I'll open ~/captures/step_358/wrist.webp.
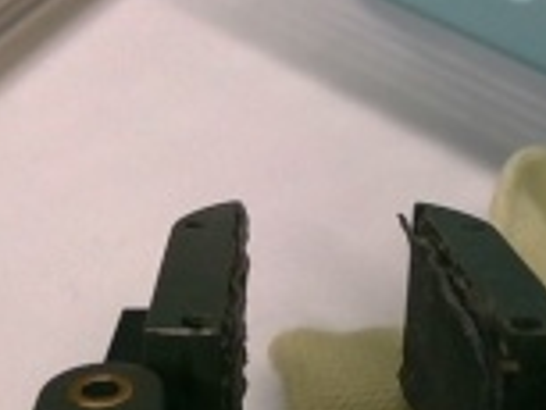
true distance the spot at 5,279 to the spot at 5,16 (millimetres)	73
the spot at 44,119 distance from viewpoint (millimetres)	166
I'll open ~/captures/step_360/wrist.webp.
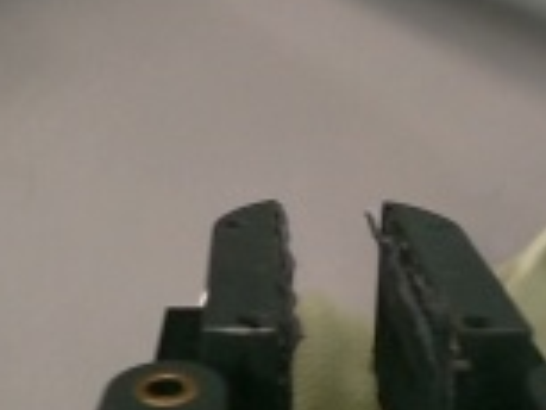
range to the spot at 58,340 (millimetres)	162
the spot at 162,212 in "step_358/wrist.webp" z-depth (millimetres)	149
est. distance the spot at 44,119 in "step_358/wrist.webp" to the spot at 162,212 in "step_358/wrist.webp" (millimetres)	38
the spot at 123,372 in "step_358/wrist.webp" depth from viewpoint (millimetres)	70
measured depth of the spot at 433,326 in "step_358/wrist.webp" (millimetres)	89
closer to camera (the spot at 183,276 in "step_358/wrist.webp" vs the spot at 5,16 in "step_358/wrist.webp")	spot at 183,276 in "step_358/wrist.webp"
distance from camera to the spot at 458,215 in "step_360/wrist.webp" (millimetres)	165
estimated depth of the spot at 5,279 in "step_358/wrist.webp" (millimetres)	143
